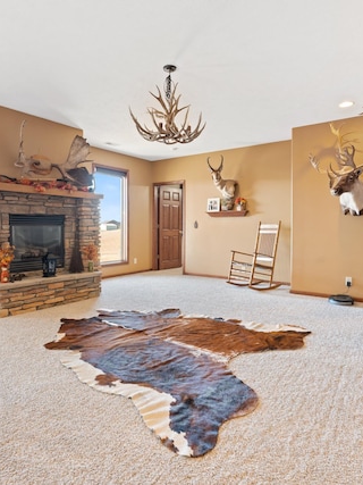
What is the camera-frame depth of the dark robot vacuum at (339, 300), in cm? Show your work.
Opposite edges: (328, 298), (354, 300)
Physical span across the view ≈ 35.5 cm
Span in pixels = √((354 − 328)² + (300 − 298)²) = 26 px
Focal length ≈ 340 px
Depth = focal length × physical span / span in pixels = 340 × 35.5 / 26 = 464.2 cm
